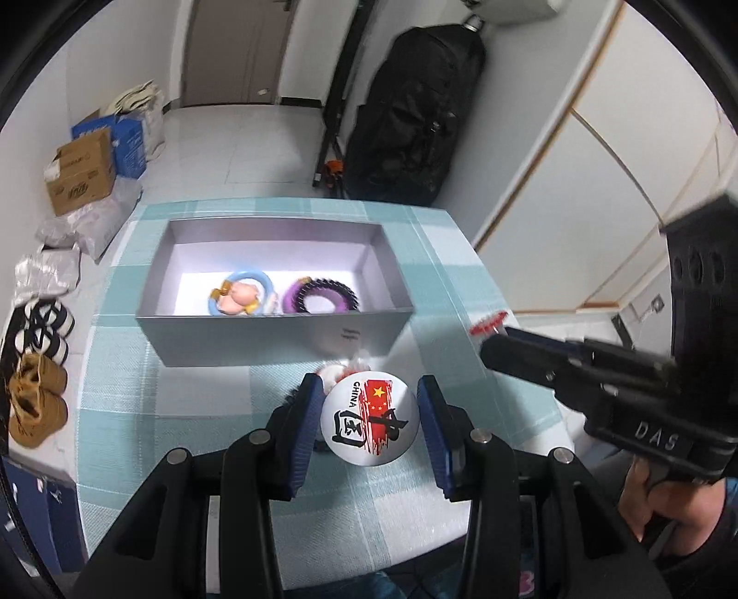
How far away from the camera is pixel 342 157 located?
3.963 feet

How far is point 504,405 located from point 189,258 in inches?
12.39

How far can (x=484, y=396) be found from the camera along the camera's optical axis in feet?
0.77

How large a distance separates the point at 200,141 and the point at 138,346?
161.6cm

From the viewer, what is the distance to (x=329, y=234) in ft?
0.77

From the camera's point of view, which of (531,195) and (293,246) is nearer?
(293,246)

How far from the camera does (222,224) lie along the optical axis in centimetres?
19.7

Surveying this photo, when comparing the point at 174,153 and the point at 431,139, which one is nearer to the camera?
the point at 431,139

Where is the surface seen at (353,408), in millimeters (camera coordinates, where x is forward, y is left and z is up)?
(115, 6, -40)

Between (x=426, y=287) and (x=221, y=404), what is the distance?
227 millimetres

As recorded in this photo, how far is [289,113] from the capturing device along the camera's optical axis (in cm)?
171.2

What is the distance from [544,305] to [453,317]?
75.7 cm

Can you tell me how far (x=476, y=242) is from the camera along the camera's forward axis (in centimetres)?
49.4

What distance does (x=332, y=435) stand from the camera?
0.11 meters

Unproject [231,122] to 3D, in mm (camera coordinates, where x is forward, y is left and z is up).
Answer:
(1419, 917, 1288)

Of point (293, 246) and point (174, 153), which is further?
point (174, 153)

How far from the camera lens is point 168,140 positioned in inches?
44.65
